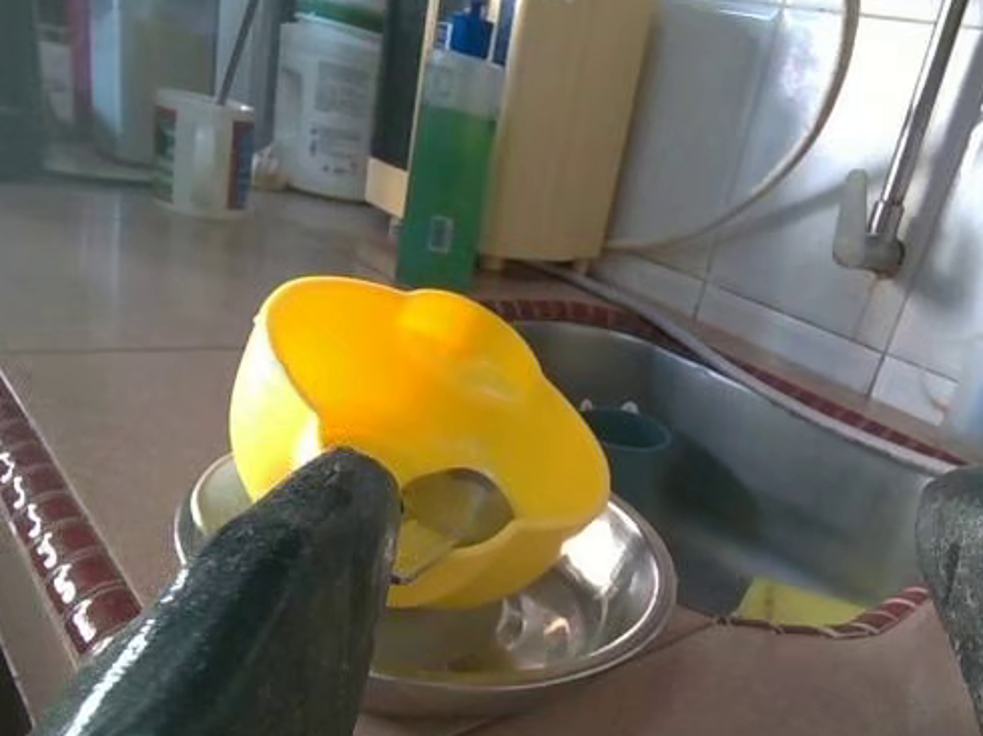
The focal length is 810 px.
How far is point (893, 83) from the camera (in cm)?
62.8
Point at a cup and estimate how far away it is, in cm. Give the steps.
Location: (201, 137)
Endpoints: (199, 214), (205, 94)
Size in pixels = sqrt((205 - 199)^2 + (214 - 94)^2) = 120 px
Real size: about 9.8 cm
Distance from the camera = focal length * real size / size in pixels = 810 * 9.8 / 120 = 66.2 cm
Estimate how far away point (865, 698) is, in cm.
27.4
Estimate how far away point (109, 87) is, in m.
0.802
